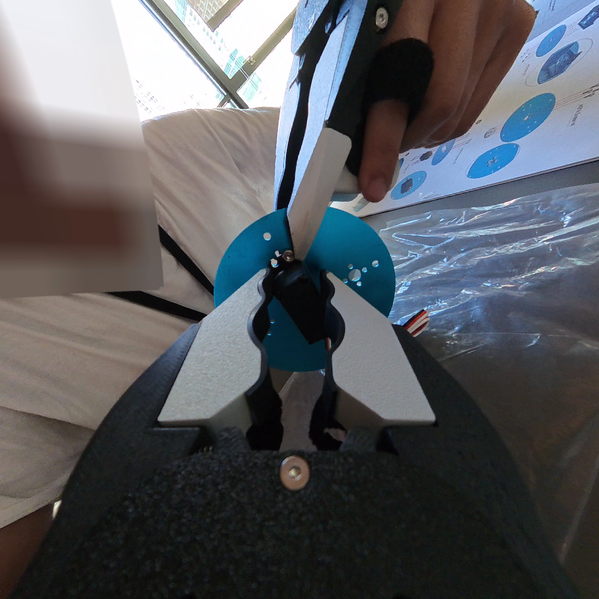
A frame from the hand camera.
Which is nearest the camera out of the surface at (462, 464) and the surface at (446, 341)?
the surface at (462, 464)
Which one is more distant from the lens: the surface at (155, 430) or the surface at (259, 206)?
the surface at (259, 206)
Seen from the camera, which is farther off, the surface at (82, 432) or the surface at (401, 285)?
the surface at (82, 432)
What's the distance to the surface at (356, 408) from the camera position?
67 mm
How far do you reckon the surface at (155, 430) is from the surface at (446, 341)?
150 mm
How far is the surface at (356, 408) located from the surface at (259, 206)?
391 mm
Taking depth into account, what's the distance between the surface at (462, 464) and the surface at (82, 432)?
364 mm
